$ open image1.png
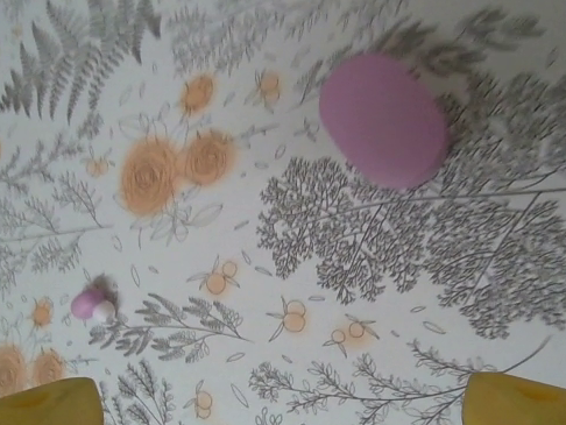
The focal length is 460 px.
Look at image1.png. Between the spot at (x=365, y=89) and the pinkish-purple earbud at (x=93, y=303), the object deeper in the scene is the pinkish-purple earbud at (x=93, y=303).
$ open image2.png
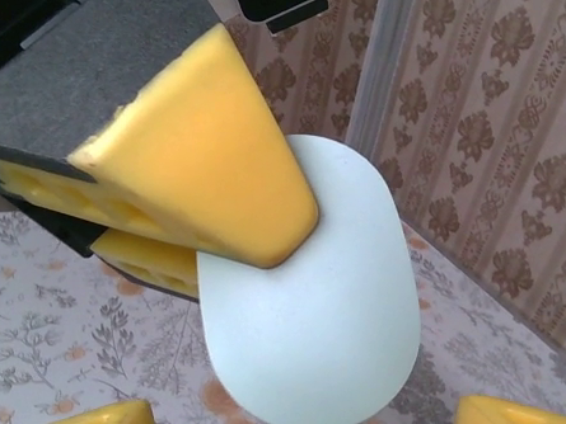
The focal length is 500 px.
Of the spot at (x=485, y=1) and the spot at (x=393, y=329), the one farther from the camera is the spot at (x=485, y=1).
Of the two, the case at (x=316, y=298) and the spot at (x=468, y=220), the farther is the spot at (x=468, y=220).
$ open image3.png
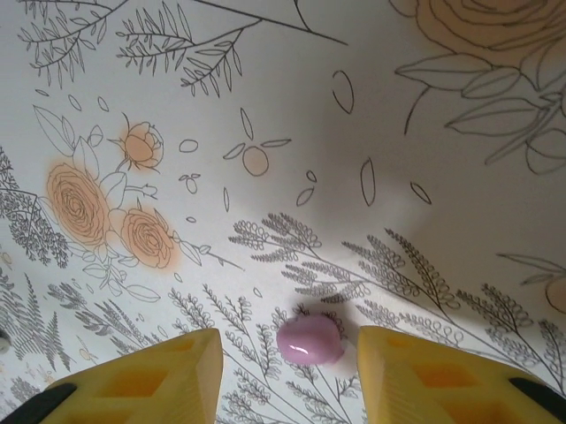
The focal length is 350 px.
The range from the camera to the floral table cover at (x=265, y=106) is 10cm.
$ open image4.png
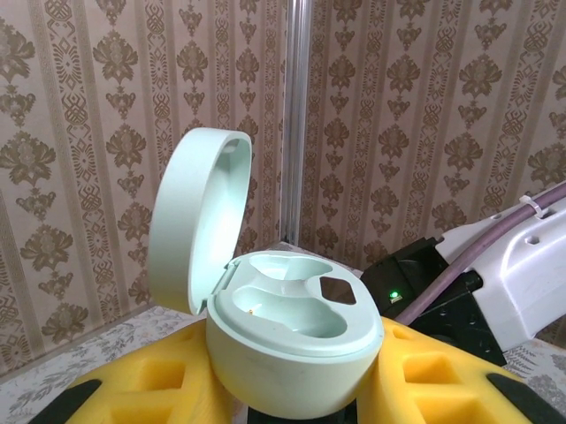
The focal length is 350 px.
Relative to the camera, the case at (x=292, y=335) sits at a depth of 6cm.
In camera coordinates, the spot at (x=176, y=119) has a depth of 63cm.
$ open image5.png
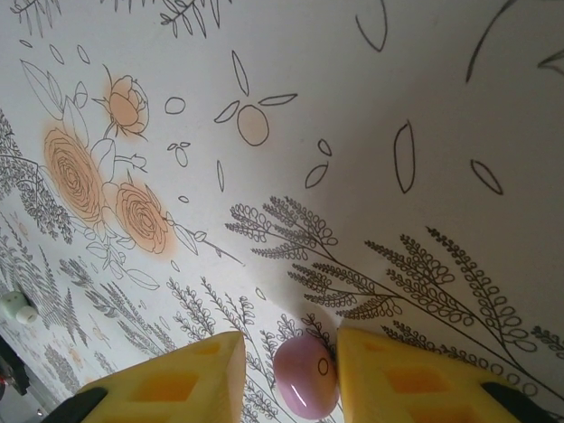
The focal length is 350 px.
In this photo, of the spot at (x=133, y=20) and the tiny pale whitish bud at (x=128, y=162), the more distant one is the tiny pale whitish bud at (x=128, y=162).
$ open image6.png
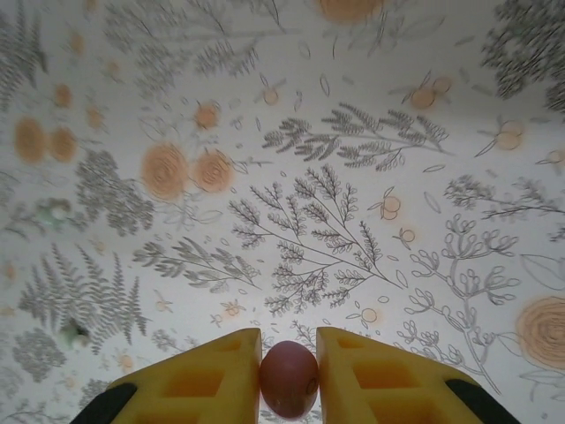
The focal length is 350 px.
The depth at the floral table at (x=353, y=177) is 20cm.
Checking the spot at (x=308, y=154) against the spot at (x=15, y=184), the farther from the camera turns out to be the spot at (x=15, y=184).
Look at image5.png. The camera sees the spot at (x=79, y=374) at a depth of 26cm.
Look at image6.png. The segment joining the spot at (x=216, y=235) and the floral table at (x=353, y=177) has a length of 10cm.
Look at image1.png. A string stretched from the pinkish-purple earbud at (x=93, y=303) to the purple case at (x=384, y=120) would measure 19cm.
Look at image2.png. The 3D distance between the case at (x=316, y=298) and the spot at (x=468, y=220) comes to 69cm.
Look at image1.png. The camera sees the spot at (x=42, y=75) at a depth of 32cm.
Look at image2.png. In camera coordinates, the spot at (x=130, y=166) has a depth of 8cm.
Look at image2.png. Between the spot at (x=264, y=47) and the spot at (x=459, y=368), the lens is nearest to the spot at (x=459, y=368).
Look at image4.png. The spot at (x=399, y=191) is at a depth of 76cm.
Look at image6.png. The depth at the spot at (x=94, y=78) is 27cm.
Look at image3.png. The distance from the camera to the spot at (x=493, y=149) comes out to 8cm.
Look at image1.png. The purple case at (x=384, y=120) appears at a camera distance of 18cm.
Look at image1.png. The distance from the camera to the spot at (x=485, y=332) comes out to 18cm.
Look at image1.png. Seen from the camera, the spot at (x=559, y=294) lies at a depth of 17cm.
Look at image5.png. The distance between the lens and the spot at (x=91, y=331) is 21cm.
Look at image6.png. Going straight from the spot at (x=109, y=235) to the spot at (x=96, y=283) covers 5cm.
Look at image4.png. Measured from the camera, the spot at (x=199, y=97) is 66cm away.
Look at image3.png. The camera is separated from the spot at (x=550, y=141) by 7cm.
